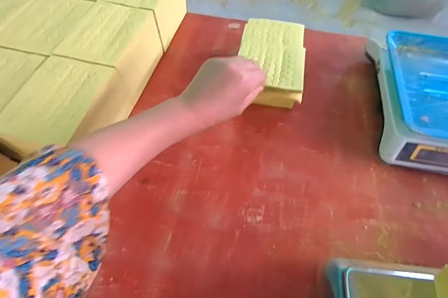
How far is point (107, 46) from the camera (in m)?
0.531
